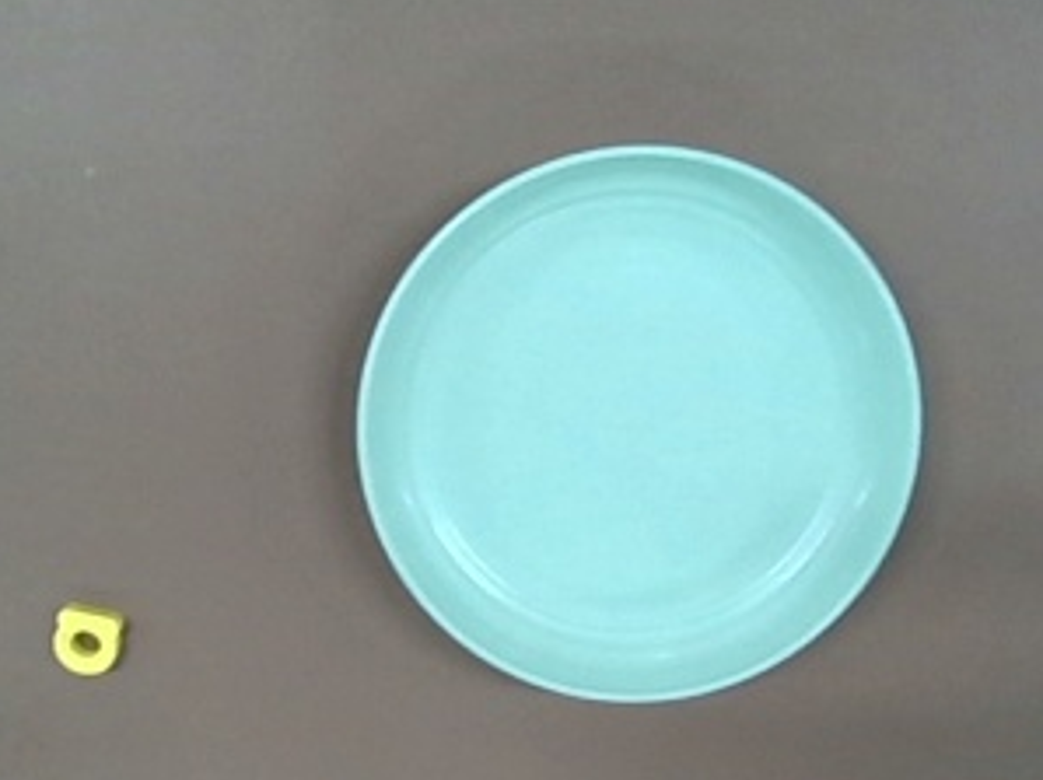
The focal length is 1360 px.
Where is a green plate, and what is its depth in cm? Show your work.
Pixel: (635, 417)
Opposite edges: (358, 424), (922, 424)
Apparent span = 922 - 358 = 564 px
Physical span ≈ 19.8 cm
Distance from the camera = focal length × physical span / apparent span = 1360 × 19.8 / 564 = 47.7 cm
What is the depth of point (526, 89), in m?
0.474
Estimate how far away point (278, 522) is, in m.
0.515
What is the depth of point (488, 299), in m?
0.485
